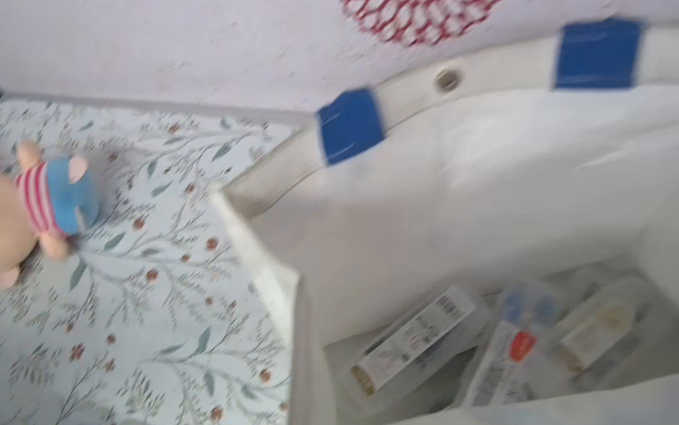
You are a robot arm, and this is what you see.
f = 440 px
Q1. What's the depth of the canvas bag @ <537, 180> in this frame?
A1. 329 millimetres.

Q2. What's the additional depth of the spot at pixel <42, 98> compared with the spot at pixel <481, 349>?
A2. 314 millimetres.

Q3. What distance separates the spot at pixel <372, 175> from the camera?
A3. 287 millimetres.

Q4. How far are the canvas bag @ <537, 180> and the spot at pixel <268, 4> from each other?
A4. 335 millimetres.

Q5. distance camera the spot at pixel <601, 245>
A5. 401 millimetres.

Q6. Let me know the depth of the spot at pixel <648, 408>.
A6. 199 millimetres.

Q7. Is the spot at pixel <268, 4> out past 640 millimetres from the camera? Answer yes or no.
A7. No.

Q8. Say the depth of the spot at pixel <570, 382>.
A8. 349 millimetres.

